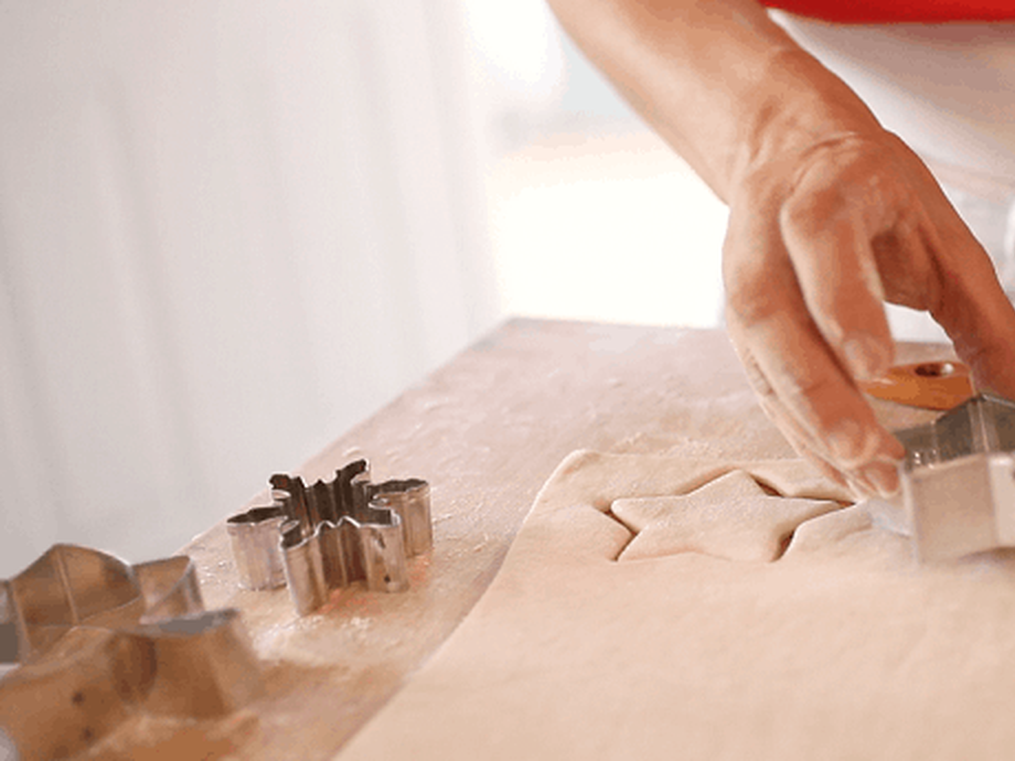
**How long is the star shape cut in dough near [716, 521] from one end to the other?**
7.6cm

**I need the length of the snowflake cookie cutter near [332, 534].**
6.7cm

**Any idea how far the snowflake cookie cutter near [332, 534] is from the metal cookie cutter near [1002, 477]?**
21.8cm

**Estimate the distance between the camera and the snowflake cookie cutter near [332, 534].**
47.5cm

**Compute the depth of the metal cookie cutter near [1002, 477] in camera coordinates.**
42.8cm

